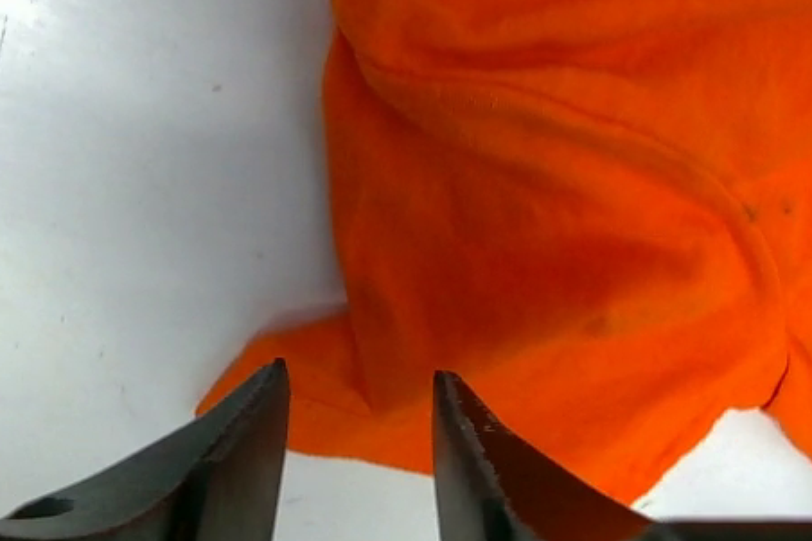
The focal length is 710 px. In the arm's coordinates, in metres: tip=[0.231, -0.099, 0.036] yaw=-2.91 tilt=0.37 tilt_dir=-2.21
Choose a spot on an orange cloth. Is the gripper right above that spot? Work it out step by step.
Orange cloth: pixel (647, 101)
Spot straight below the gripper: (329, 298)
Error right in the picture ~ 0.063 m
Error up in the picture ~ 0.052 m
Picture right, in the arm's axes = (cos(yaw), sin(yaw)) = (cos(-2.91), sin(-2.91)) = (-0.973, -0.230)
Picture up, in the arm's axes = (-sin(yaw), cos(yaw)) = (0.230, -0.973)
Move = error right * picture right + error up * picture up = 0.063 * (-0.973, -0.230) + 0.052 * (0.230, -0.973) = (-0.049, -0.065) m
Target = tip + move = (0.231, -0.099) + (-0.049, -0.065) = (0.182, -0.164) m
Distance to move = sqrt((-0.049)**2 + (-0.065)**2) = 0.081 m
Lined up (within 0.02 m)? 0.081 >= 0.02, so no
